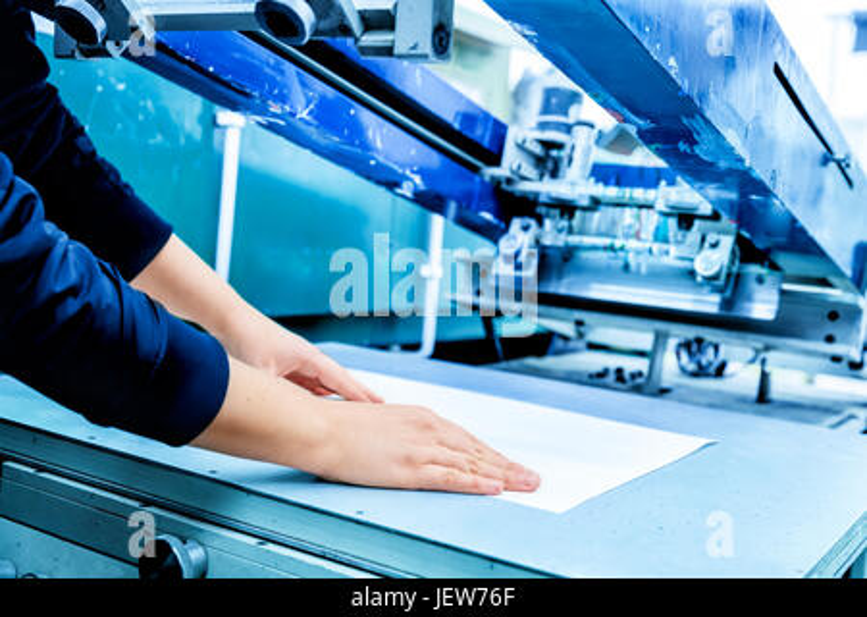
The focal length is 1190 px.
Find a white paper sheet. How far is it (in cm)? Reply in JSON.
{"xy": [546, 440], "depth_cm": 116.1}
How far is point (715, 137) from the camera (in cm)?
111.1
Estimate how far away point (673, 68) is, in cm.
100.7
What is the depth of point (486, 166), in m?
1.713
